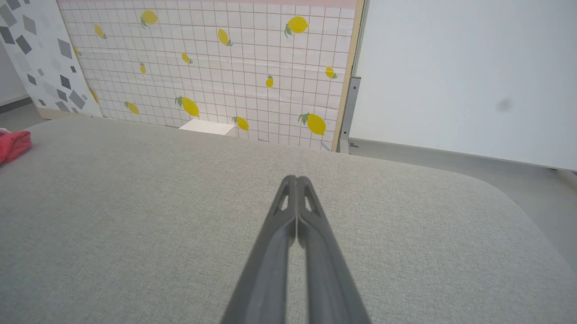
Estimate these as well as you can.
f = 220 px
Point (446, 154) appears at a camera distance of 1.085 m.
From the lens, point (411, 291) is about 0.220 m away.
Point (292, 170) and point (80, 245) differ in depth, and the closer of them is point (80, 245).
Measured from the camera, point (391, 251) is 0.257 m away.
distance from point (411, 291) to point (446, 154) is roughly 1.094 m
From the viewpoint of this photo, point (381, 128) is 1.084 m away.
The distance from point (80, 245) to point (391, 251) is 0.354 m.
